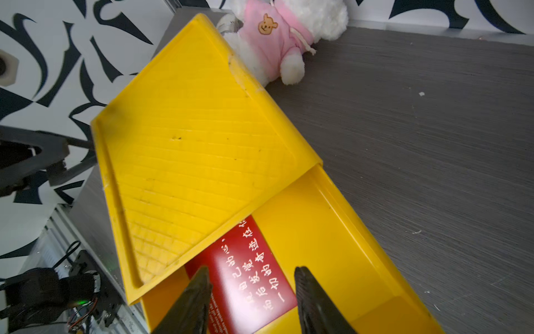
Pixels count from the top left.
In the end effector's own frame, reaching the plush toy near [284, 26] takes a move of 0.046 metres to the right, 0.152 metres up and 0.348 metres forward.
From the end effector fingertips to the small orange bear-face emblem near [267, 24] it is 0.391 metres.
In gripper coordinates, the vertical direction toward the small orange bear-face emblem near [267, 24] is up.
